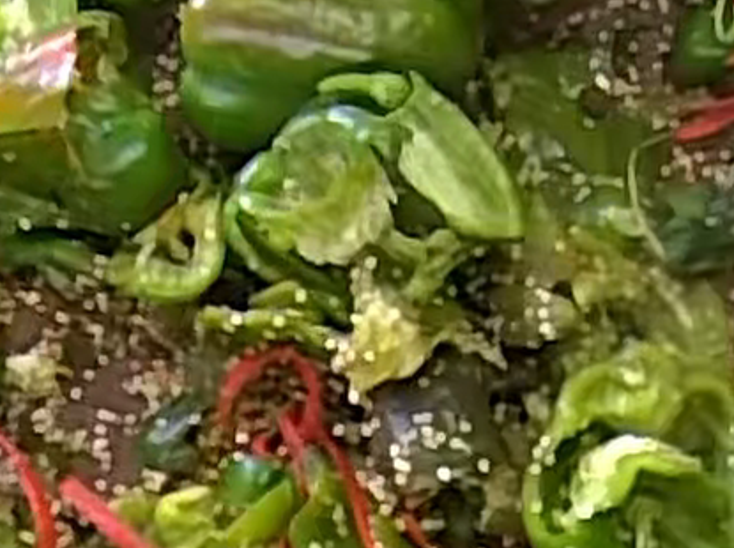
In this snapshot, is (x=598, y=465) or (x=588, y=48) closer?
(x=598, y=465)

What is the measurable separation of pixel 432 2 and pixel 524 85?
0.199ft

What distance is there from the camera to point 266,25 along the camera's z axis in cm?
51.0

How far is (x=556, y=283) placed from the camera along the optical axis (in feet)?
1.663

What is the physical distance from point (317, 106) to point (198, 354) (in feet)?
0.350

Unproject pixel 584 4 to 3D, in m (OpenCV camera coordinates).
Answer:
(0.093, -0.115, 0.583)

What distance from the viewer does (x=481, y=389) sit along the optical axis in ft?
1.651

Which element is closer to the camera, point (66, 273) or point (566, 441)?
point (566, 441)

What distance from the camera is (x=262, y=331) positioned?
0.493 m

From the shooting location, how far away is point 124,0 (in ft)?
1.893

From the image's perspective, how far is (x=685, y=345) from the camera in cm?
52.1

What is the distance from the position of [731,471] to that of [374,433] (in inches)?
5.04

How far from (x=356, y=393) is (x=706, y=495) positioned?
0.407 ft

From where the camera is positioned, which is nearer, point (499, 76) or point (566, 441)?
point (566, 441)

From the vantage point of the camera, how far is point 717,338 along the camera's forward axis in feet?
1.722

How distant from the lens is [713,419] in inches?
19.71

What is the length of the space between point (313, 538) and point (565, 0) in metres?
0.255

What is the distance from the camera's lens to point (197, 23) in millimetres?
505

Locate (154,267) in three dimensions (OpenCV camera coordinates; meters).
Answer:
(-0.079, -0.002, 0.507)

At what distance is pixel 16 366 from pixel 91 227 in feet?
0.204

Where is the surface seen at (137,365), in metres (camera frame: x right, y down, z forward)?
(-0.091, 0.036, 0.538)
